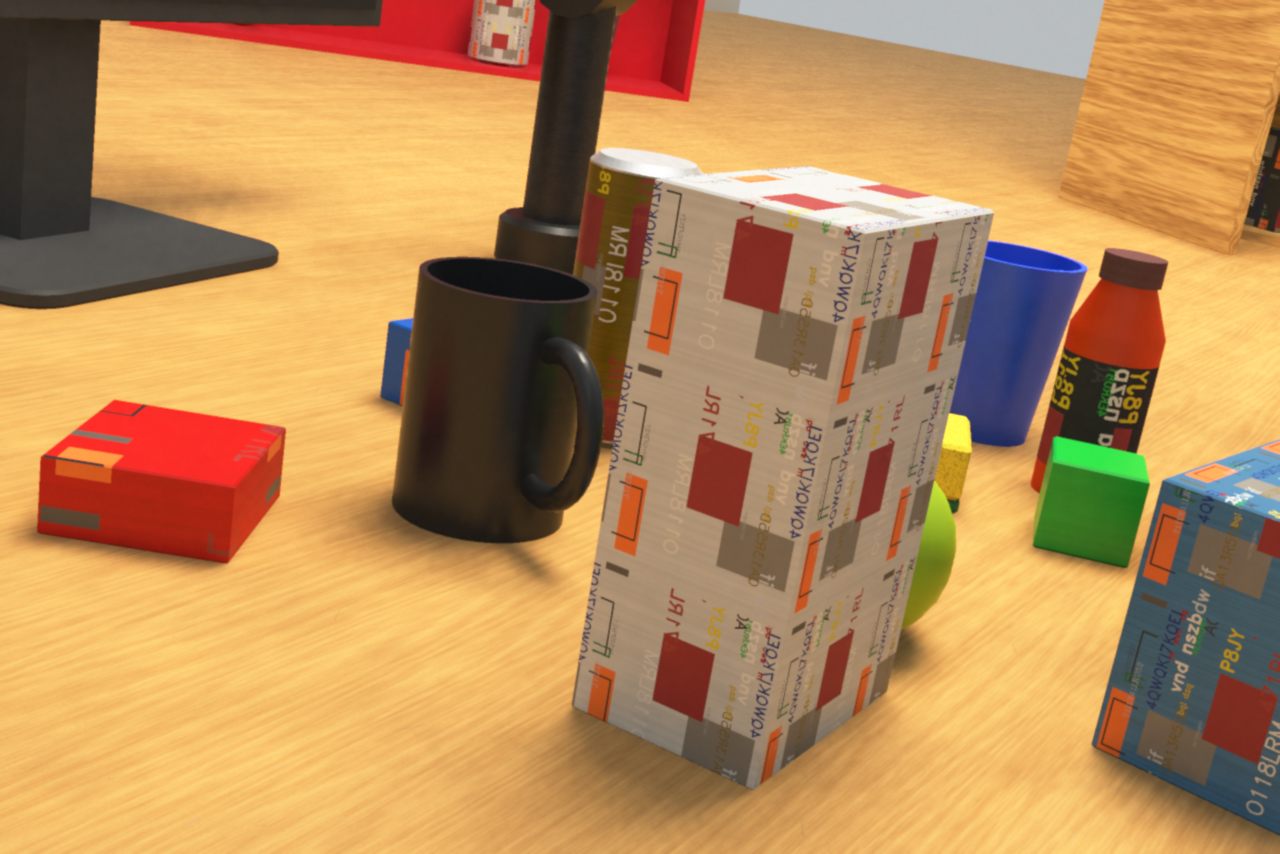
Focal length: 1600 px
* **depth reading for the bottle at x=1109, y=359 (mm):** 756
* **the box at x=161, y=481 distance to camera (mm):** 552
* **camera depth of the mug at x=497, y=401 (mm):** 599
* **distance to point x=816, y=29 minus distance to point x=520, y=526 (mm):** 4777
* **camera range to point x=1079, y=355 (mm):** 765
